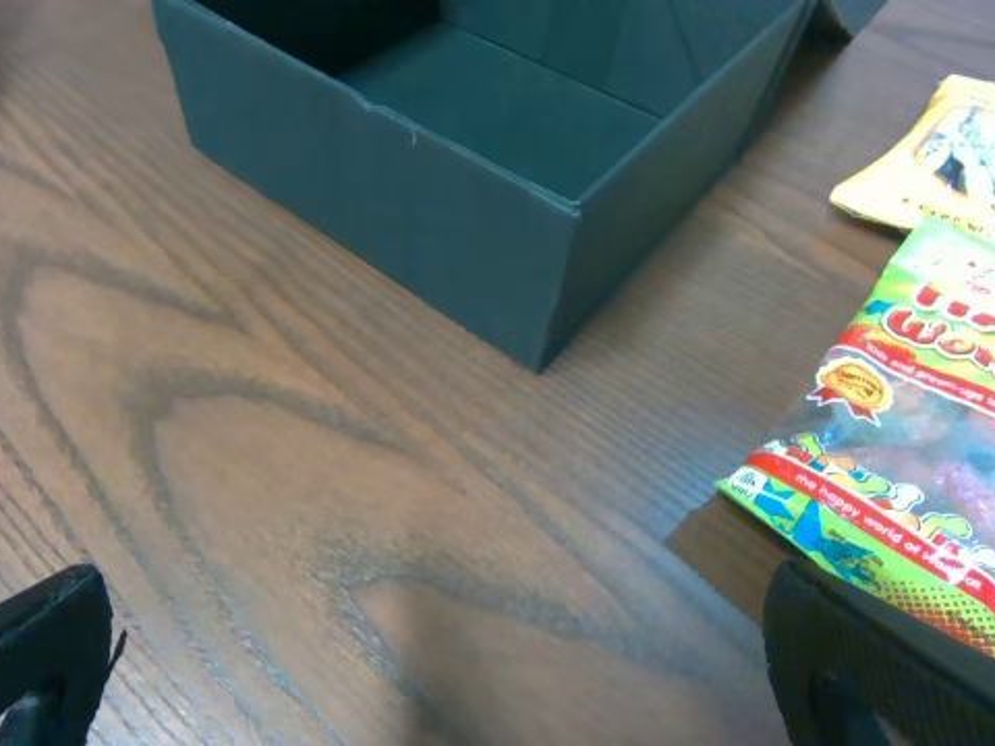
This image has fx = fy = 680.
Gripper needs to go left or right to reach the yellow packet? right
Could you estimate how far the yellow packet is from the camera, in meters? 0.295
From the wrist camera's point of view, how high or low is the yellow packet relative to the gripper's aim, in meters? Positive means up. +0.030
